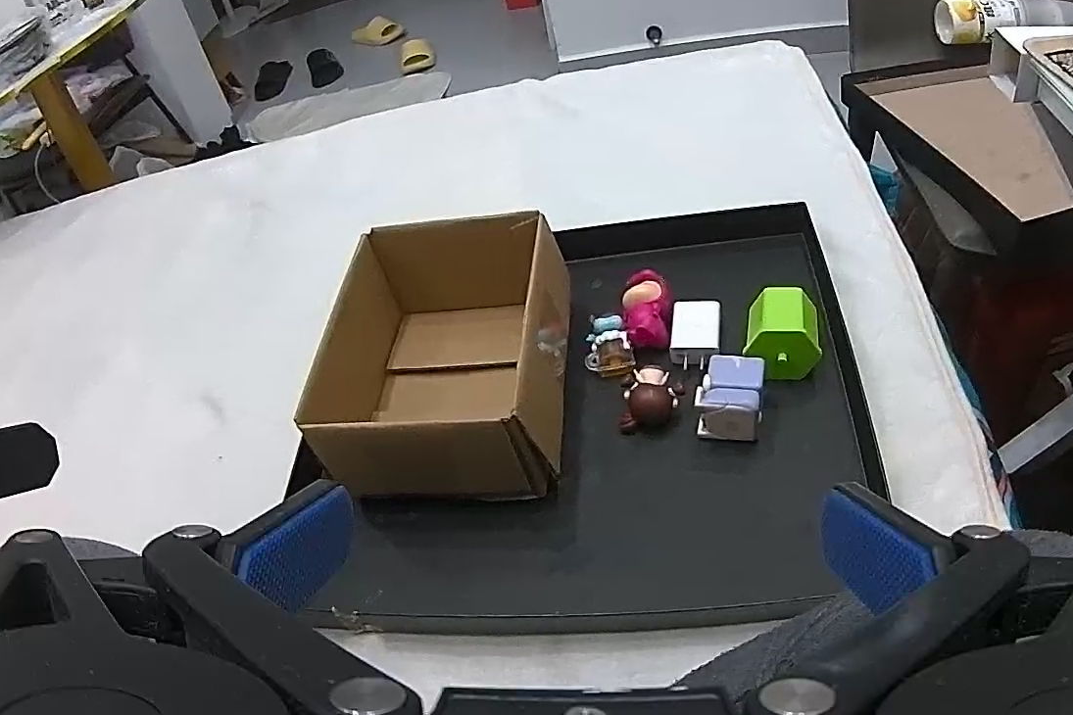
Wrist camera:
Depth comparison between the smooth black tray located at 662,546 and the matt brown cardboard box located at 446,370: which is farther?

the matt brown cardboard box

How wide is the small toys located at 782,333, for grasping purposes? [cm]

approx. 5.1 cm

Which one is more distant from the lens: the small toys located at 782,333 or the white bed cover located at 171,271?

the white bed cover

